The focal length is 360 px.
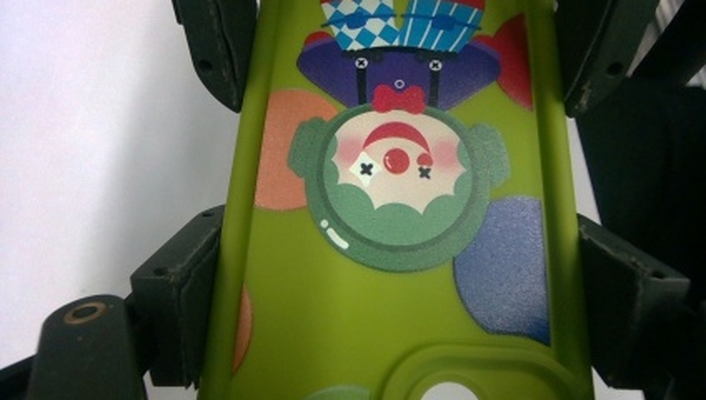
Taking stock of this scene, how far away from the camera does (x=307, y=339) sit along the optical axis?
0.06m

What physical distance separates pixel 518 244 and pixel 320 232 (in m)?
0.04

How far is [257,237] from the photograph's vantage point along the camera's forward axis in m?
0.07

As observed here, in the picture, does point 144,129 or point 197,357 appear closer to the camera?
point 197,357

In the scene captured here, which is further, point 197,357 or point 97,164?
point 97,164

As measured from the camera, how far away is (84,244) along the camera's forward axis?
17.3 cm

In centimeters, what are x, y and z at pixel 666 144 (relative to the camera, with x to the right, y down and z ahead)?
(26.0, -4.5, 29.4)

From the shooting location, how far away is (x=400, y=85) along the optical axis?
0.254 feet

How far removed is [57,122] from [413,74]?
0.21 meters

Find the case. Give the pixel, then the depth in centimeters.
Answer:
(392, 275), 6.2 centimeters

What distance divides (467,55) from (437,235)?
0.125 ft

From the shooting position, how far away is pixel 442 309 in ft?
0.20

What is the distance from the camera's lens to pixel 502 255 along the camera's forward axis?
0.06 meters

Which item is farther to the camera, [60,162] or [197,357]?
[60,162]

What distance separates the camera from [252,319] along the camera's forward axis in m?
0.06

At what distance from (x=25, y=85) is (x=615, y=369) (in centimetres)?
28.5

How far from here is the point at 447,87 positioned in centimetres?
7.3

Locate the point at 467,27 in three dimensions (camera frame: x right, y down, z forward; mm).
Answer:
(24, -36, 75)
